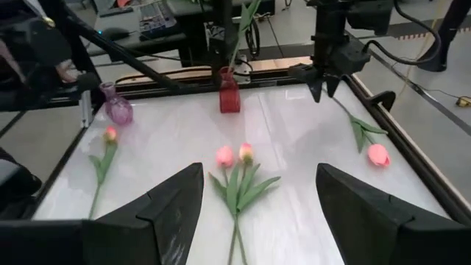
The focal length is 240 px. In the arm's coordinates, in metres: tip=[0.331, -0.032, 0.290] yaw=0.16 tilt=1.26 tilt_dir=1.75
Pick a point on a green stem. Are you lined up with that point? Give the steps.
Green stem: pixel (236, 219)
Going straight down, the gripper lands: below the picture
Offset right in the picture ≈ -0.034 m
Offset up in the picture ≈ 0.149 m
Picture right, in the arm's axes = (cos(yaw), sin(yaw)) = (cos(0.16), sin(0.16)) = (0.987, 0.159)
Picture up, in the arm's axes = (-sin(yaw), cos(yaw)) = (-0.159, 0.987)
Move = offset right × picture right + offset up × picture up = -0.034 × (0.987, 0.159) + 0.149 × (-0.159, 0.987) = (-0.057, 0.142) m
New position = tip + move = (0.331, -0.032) + (-0.057, 0.142) = (0.274, 0.110) m
Distance to move = √((-0.057)² + 0.142²) = 0.153 m
Lined up (within 0.02 m)? 0.153 ≥ 0.02, so no
